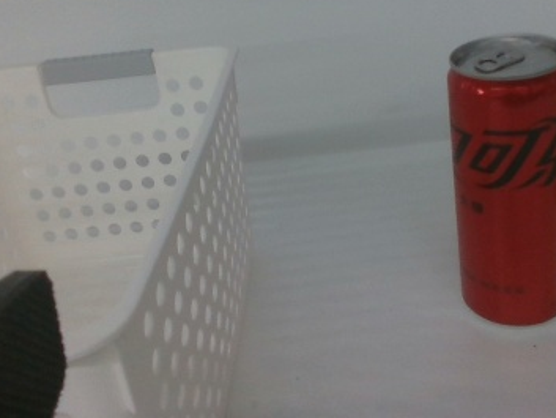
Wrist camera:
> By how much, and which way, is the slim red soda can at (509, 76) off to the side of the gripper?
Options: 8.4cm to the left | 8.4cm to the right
8.4cm to the right
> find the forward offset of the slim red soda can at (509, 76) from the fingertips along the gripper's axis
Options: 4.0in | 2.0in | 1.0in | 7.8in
7.8in
